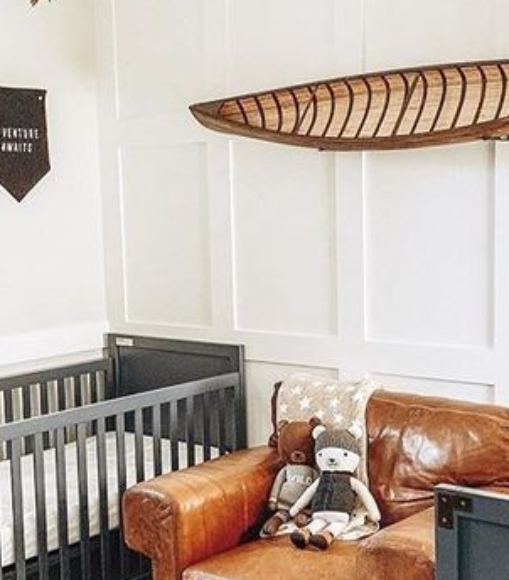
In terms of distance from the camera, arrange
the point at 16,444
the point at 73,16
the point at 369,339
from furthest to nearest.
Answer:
the point at 73,16, the point at 369,339, the point at 16,444

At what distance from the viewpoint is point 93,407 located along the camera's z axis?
128 inches

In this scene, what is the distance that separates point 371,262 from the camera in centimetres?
353

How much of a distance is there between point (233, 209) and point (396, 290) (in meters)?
0.74

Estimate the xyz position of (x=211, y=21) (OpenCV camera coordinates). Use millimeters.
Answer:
(-157, -972, 3860)

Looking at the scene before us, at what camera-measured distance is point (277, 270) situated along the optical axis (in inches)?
149

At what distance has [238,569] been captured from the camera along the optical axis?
2843mm

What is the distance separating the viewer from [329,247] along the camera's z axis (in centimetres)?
364

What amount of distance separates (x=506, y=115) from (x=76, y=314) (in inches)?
76.8

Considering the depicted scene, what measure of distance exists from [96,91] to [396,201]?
57.5 inches

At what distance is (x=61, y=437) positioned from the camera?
10.2 feet

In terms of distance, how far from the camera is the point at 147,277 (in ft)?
13.7

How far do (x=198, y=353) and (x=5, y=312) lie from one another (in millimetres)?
741

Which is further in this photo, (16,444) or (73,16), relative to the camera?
(73,16)

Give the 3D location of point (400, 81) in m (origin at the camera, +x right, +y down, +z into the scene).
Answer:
(0.44, -0.64, 3.27)

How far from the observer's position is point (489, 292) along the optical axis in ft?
10.7

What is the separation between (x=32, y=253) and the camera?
13.3ft

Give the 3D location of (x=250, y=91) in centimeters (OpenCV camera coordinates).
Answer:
(-2, -70, 378)

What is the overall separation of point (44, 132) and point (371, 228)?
137cm

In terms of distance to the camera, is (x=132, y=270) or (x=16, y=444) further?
(x=132, y=270)

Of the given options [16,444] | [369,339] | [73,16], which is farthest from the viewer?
[73,16]

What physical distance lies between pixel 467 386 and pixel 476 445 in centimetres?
40
